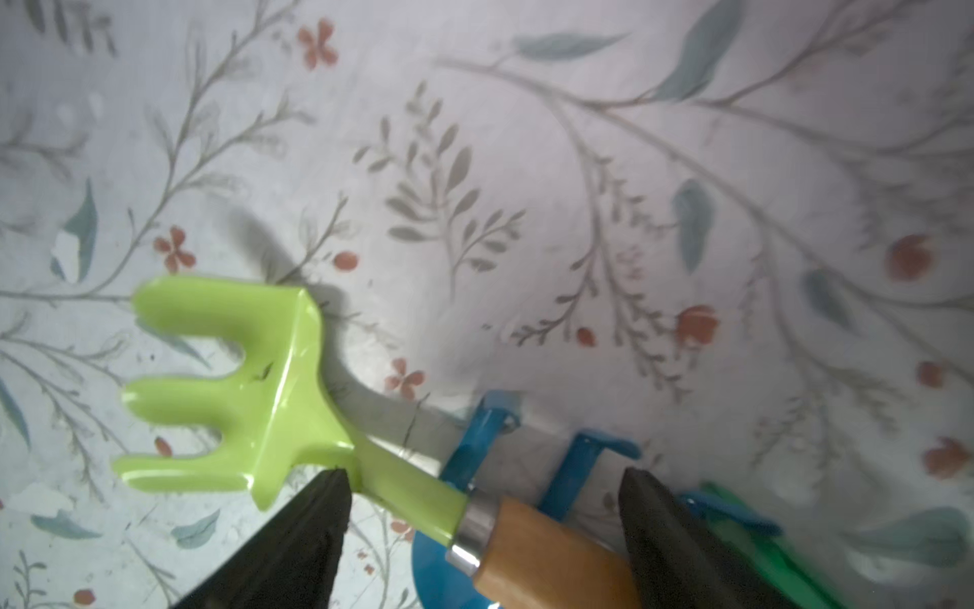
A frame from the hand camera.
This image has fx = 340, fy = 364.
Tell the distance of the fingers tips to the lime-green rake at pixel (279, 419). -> 6.8 centimetres.
